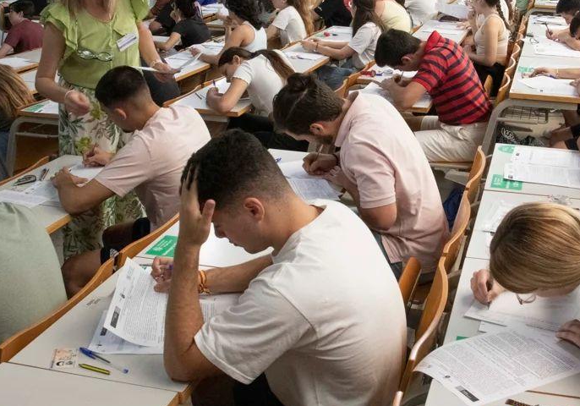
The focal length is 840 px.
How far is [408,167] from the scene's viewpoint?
3.25 metres

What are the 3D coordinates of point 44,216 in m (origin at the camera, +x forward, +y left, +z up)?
(3.38, 1.00, -0.06)

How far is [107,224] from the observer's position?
4.12 metres

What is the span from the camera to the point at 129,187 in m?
3.42

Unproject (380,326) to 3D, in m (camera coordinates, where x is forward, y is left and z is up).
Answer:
(2.10, -0.22, -0.31)

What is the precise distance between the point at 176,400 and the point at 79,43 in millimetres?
2209

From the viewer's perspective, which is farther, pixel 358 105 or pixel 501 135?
pixel 501 135

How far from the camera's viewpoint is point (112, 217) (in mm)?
4181

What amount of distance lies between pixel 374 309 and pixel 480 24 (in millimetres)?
5701

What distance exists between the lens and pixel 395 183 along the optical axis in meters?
3.22

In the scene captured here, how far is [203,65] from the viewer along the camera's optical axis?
7.15 m

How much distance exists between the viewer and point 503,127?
5792 millimetres

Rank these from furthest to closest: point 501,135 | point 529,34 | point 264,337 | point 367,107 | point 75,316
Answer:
point 529,34 → point 501,135 → point 367,107 → point 75,316 → point 264,337

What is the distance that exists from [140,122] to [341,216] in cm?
158

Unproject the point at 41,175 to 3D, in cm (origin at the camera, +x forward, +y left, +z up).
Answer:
(386, 116, 13)

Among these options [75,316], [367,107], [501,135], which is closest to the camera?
[75,316]

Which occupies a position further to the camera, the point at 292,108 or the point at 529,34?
the point at 529,34

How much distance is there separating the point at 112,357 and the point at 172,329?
0.90 ft

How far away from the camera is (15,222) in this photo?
8.53 ft

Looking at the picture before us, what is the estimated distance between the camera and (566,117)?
6.30 meters

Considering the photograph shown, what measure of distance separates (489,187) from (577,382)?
1.56 metres

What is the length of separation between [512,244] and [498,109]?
3453 millimetres

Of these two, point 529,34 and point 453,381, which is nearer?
point 453,381
